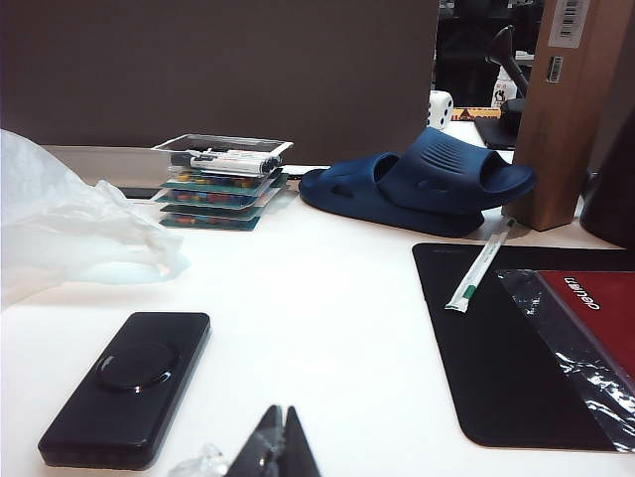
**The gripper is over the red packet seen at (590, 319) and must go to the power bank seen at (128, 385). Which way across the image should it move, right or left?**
left

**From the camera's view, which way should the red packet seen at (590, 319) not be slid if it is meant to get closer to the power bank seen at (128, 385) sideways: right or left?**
right

